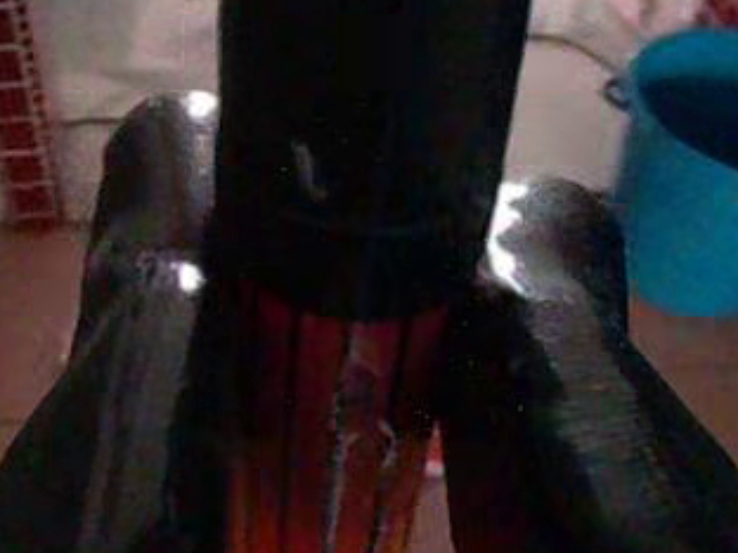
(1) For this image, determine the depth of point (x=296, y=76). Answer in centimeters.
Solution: Estimated at 6.4 cm.
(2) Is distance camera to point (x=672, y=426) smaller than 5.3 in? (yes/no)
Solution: yes
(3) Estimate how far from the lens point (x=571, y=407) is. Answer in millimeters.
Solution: About 70 mm from the camera.
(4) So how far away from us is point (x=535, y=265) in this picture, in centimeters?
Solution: It's roughly 8.3 cm from the lens.
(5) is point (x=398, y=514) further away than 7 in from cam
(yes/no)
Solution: no
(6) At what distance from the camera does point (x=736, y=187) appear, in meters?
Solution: The depth is 0.958 m.
